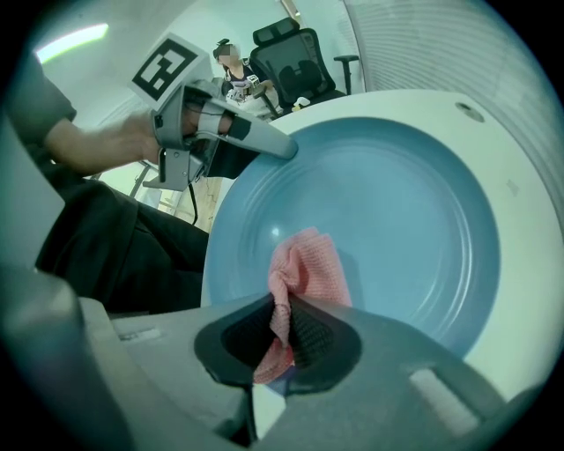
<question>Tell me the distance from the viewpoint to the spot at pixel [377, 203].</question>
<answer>12 cm</answer>
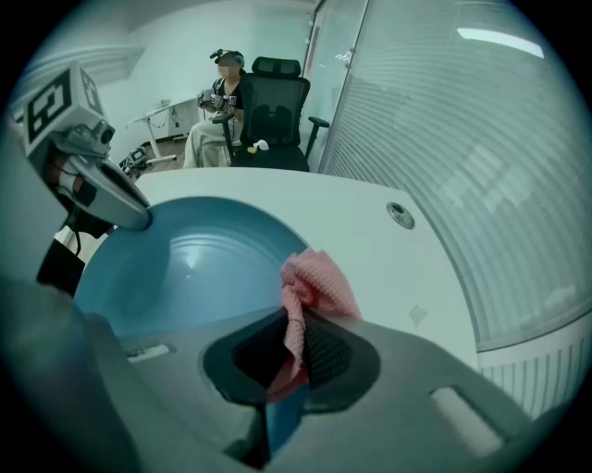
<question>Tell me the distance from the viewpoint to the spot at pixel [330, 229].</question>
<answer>18 cm</answer>
